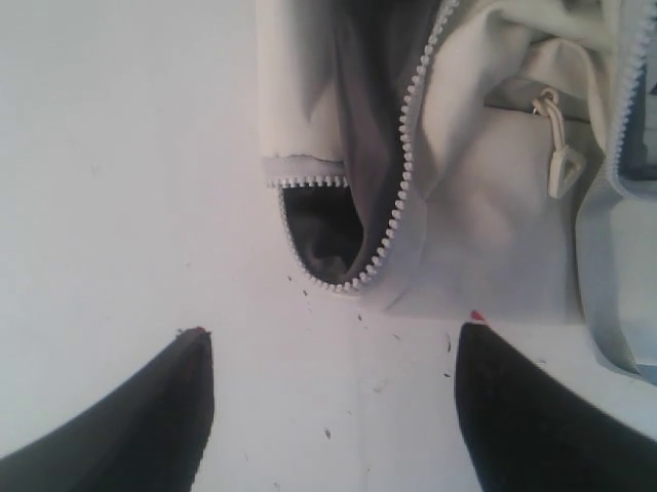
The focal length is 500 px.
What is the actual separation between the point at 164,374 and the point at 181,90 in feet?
0.455

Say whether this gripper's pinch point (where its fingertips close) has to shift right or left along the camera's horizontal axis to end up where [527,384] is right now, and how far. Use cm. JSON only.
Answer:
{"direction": "right", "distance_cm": 3.3}

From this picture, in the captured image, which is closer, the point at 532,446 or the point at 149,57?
the point at 532,446

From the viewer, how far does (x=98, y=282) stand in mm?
202

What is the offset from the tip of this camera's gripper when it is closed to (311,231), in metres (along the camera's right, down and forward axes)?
(-0.007, -0.029, 0.060)

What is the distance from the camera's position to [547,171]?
0.598 ft

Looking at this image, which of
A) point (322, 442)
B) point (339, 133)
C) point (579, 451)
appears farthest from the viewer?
point (322, 442)

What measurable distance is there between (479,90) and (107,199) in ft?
0.470

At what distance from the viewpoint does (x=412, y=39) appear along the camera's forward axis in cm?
15.0

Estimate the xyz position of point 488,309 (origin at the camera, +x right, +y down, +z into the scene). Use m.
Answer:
(0.067, 0.035, 0.210)

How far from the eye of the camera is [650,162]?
0.508ft

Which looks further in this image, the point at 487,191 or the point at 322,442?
the point at 322,442

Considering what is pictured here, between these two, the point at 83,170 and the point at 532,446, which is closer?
the point at 532,446

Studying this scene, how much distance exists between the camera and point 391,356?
0.249 m

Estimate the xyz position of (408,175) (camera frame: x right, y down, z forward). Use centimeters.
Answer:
(2.4, -1.4, 14.9)

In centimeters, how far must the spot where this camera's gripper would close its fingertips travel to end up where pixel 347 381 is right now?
13.1

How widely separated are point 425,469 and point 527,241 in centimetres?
14.3

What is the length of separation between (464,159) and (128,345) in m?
0.151

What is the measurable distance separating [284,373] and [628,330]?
0.187m

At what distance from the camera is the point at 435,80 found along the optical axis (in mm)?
147

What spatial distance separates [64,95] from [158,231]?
0.061 meters

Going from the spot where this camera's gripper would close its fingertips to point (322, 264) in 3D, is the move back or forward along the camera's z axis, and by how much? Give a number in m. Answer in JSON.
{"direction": "forward", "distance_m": 0.053}

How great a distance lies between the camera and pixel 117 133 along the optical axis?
0.197m

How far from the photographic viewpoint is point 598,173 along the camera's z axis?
184 millimetres

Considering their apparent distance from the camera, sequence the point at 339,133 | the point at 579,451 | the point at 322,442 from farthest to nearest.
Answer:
1. the point at 322,442
2. the point at 339,133
3. the point at 579,451

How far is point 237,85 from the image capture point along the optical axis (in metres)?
0.207

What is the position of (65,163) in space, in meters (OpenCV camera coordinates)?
(-0.099, -0.023, 0.193)
